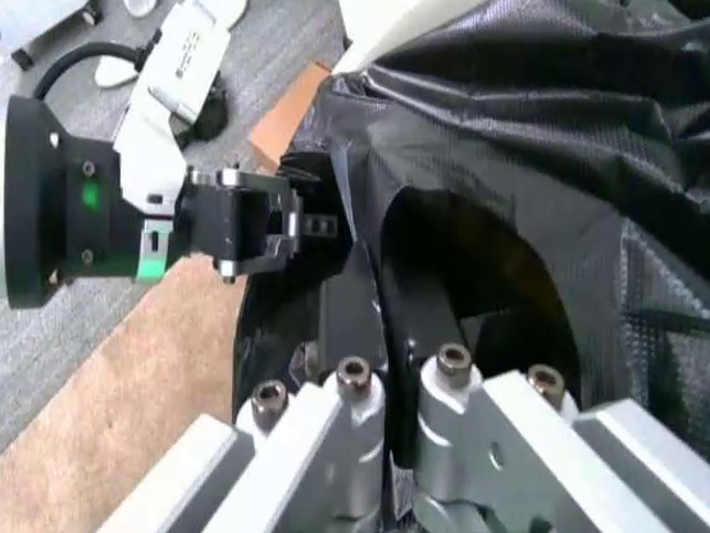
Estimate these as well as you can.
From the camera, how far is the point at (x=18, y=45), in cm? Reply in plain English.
129.9 cm or so.
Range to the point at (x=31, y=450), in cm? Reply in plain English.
Estimated at 71.3 cm.
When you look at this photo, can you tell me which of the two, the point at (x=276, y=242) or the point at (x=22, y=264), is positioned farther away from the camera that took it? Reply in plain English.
The point at (x=276, y=242) lies farther out.
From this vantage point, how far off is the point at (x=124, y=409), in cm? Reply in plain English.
I'd estimate 69.6 cm.
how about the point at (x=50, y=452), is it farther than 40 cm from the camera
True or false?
true
